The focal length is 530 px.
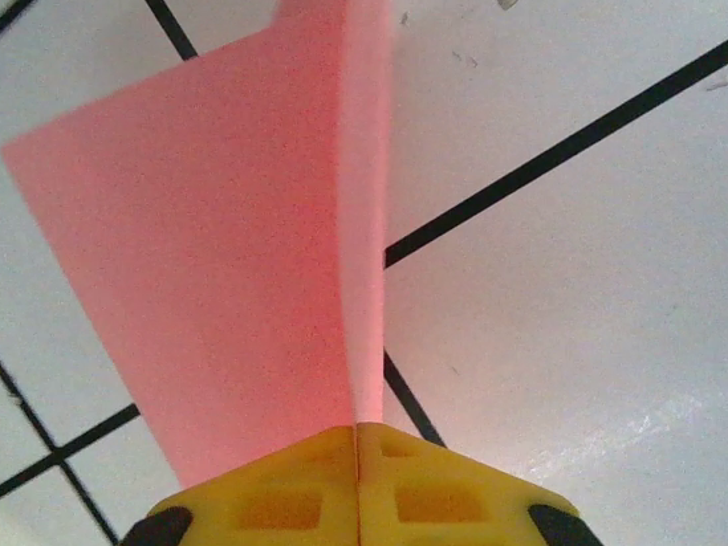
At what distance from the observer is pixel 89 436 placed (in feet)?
0.476

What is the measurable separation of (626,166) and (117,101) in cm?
11.6

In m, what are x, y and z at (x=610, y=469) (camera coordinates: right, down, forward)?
(0.055, 0.044, 0.119)

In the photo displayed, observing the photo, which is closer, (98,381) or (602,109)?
(602,109)

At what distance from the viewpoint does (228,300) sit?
126mm

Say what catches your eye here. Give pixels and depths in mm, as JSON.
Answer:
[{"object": "paper plane", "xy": [234, 271], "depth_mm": 124}]

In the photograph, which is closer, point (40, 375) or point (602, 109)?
point (602, 109)

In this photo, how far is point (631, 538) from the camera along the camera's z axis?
121mm

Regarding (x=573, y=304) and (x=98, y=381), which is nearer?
(x=573, y=304)

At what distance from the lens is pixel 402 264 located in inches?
4.67

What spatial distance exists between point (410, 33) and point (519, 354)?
0.240 feet

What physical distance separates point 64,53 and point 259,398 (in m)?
0.098

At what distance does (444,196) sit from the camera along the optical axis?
114mm

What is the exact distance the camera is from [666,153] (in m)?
0.104

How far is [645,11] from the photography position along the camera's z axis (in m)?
0.100

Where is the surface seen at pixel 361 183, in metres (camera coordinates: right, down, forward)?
(-0.001, -0.020, 0.116)

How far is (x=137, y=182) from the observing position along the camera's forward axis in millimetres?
126

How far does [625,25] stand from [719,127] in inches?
1.05
